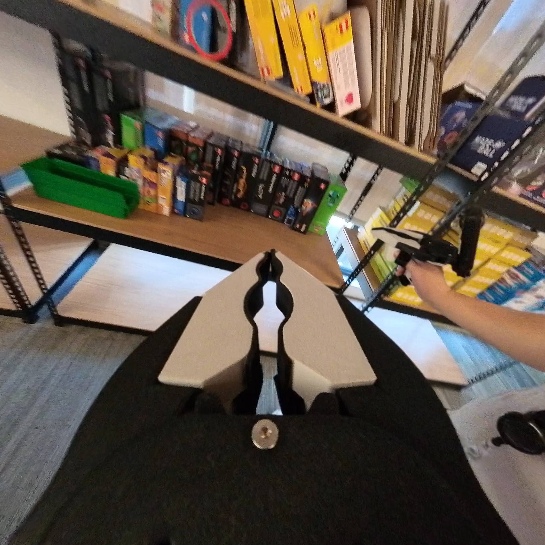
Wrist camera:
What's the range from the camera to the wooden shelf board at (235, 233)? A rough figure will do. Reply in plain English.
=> Close to 39in.
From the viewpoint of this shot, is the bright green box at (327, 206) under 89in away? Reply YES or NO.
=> YES
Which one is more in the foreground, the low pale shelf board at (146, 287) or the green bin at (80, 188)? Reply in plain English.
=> Going with the green bin.
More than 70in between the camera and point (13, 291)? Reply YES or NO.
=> NO
